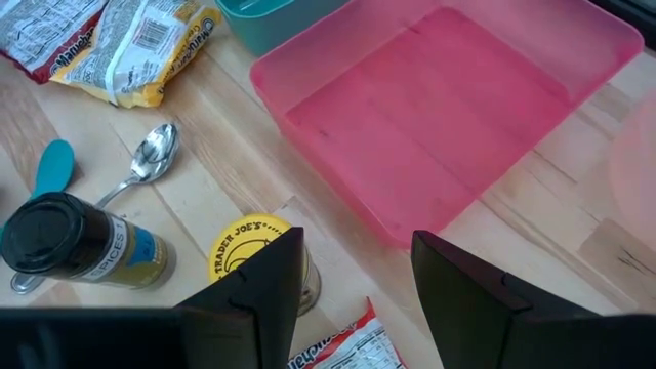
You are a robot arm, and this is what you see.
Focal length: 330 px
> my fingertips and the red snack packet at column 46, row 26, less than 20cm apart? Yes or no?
No.
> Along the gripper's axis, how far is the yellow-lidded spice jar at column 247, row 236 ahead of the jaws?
4.9cm.
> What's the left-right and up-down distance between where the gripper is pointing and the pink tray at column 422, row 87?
Right by 8.0cm; up by 3.2cm.
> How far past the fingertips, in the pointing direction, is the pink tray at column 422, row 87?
24.0cm.
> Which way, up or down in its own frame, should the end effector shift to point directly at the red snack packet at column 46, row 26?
Up.
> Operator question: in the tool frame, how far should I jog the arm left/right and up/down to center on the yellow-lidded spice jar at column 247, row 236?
Left by 5.1cm; down by 2.5cm.
